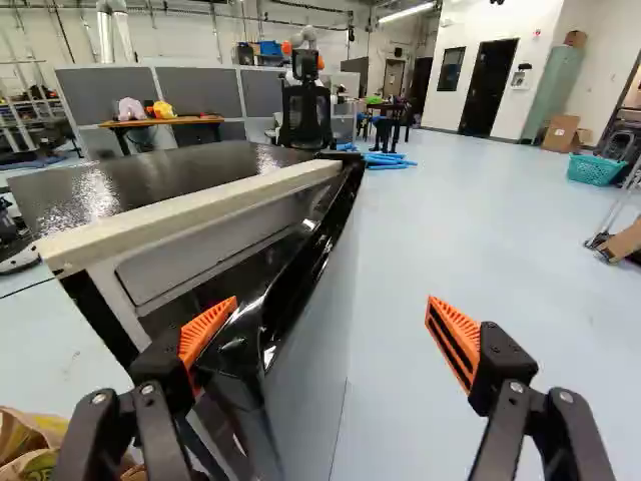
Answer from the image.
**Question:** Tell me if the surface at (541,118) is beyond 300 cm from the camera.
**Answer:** yes

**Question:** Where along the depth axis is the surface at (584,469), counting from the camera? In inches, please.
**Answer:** About 3 in.

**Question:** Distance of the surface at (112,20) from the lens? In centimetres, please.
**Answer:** 213 cm from the camera.

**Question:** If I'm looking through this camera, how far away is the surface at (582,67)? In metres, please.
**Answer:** Roughly 4.74 m.

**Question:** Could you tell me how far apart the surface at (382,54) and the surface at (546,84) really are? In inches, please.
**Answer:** Looks like 194 in.

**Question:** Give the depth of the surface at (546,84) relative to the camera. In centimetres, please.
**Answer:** That's 482 cm.

